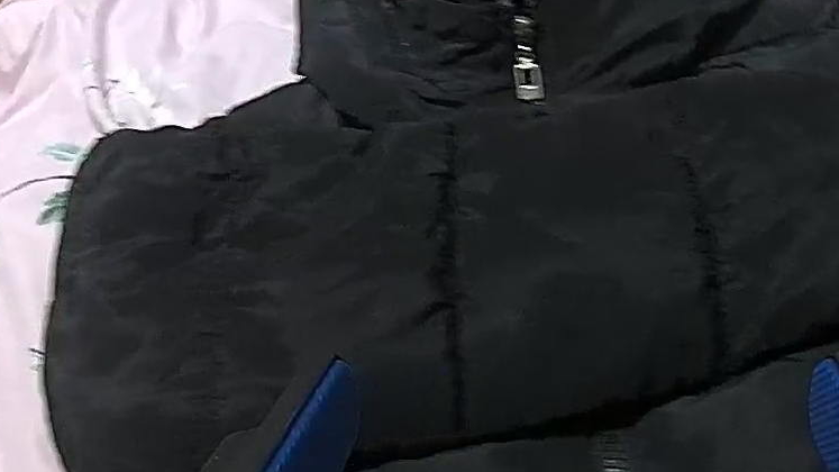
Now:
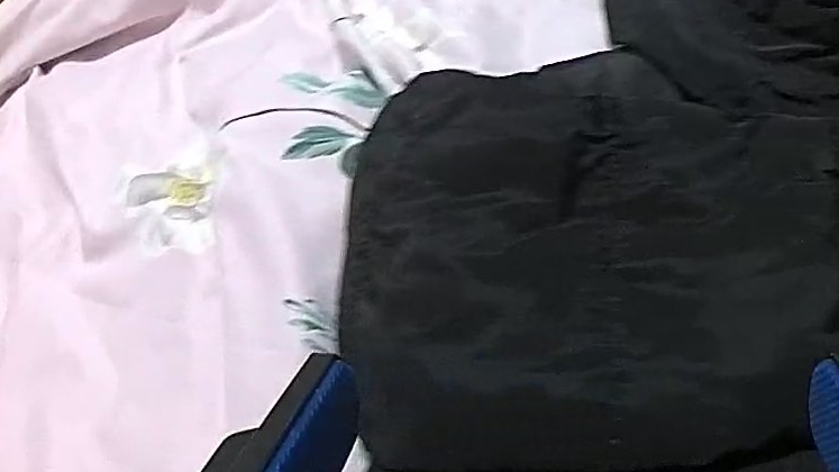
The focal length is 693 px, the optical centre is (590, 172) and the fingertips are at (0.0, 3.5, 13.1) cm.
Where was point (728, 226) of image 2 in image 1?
[321, 244]
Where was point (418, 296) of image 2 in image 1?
[79, 335]
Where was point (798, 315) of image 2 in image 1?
[368, 326]
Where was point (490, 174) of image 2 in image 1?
[130, 221]
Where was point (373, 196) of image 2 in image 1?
[60, 251]
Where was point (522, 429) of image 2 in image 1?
[150, 445]
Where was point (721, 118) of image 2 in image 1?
[351, 137]
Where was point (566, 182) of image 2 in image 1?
[194, 219]
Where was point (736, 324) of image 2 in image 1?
[311, 339]
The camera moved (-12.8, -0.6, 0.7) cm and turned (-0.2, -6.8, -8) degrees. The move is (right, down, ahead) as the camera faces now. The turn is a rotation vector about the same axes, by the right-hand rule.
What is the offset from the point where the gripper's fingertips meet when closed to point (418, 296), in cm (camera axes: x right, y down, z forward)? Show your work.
Match in image 1: (79, 335)
Lens distortion: too large to triangulate
Depth by eye ≈ 24.4 cm
Right of the camera ≈ -6.3 cm
Down from the camera ≈ 4.5 cm
From the fingertips = (right, down, depth) − fingertips = (-6.3, 4.5, 24.4) − (0.0, 3.5, 13.1) = (-6.3, 1.0, 11.3) cm
Between the fingers? no
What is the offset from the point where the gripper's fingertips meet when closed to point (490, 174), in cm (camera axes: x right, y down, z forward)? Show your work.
Match in image 1: (130, 221)
Lens distortion: too large to triangulate
Depth by eye ≈ 26.6 cm
Right of the camera = (x − centre x) × depth ÷ focal length = (490 − 590) × 26.6 ÷ 693 = -3.8 cm
Down from the camera = (y − centre y) × depth ÷ focal length = (174 − 172) × 26.6 ÷ 693 = 0.1 cm
From the fingertips = (right, down, depth) − fingertips = (-3.8, 0.1, 26.6) − (0.0, 3.5, 13.1) = (-3.8, -3.4, 13.5) cm
Between the fingers? no
